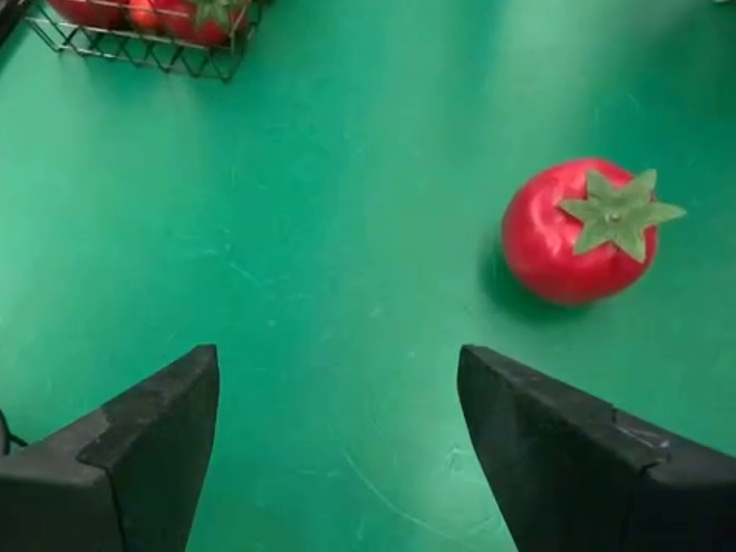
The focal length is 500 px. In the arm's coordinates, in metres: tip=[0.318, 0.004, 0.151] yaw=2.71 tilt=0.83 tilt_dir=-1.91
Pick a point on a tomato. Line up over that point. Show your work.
Tomato: at (585, 214)
Spot straight below the gripper: (348, 460)
Error right in the picture: about 0.110 m
Error up in the picture: about 0.095 m
Picture right, in the arm's axes = (cos(yaw), sin(yaw)) = (cos(2.71), sin(2.71)) = (-0.908, 0.418)
Picture up, in the arm's axes = (-sin(yaw), cos(yaw)) = (-0.418, -0.908)
Move = error right * picture right + error up * picture up = 0.110 * (-0.908, 0.418) + 0.095 * (-0.418, -0.908) = (-0.140, -0.040) m
Target = tip + move = (0.318, 0.004) + (-0.140, -0.040) = (0.178, -0.036) m
Distance to move = sqrt((-0.140)^2 + (-0.040)^2) = 0.146 m
Lined up before the move (within 0.02 m)? 0.146 >= 0.02, so no
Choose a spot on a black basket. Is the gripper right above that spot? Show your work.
Black basket: at (96, 31)
Spot straight below the gripper: (348, 460)
Error right in the picture: about -0.190 m
Error up in the picture: about 0.333 m
Picture right, in the arm's axes = (cos(yaw), sin(yaw)) = (cos(2.71), sin(2.71)) = (-0.908, 0.418)
Picture up, in the arm's axes = (-sin(yaw), cos(yaw)) = (-0.418, -0.908)
Move = error right * picture right + error up * picture up = -0.190 * (-0.908, 0.418) + 0.333 * (-0.418, -0.908) = (0.033, -0.382) m
Target = tip + move = (0.318, 0.004) + (0.033, -0.382) = (0.351, -0.378) m
Distance to move = sqrt(0.033^2 + (-0.382)^2) = 0.383 m
Lined up (within 0.02 m)? 0.383 >= 0.02, so no
